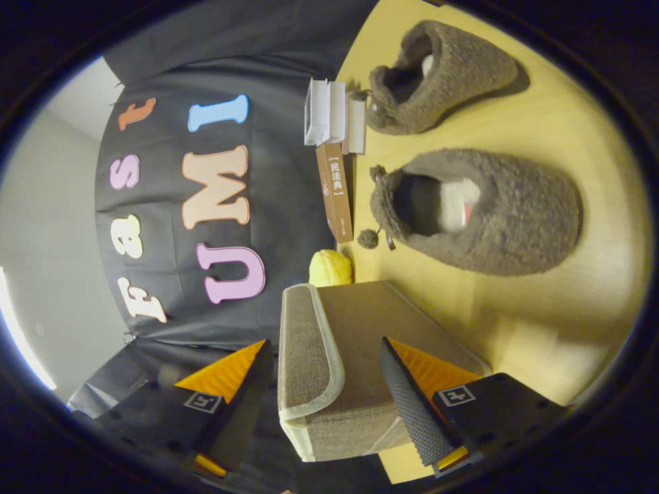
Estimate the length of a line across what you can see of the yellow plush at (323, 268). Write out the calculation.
Real size ≈ 10.4 cm
Opposite edges: (309, 268), (351, 268)
Size in the image = 351 - 309 = 42 px
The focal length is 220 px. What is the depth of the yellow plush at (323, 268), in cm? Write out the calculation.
Distance from the camera = focal length * real size / size in the image = 220 * 10.4 / 42 = 54.5 cm
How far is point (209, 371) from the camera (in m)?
0.09
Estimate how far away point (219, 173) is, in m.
0.80
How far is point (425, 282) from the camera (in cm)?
25.2
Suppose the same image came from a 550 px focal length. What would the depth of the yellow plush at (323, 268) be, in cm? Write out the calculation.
Distance from the camera = focal length * real size / size in the image = 550 * 10.4 / 42 = 136.2 cm
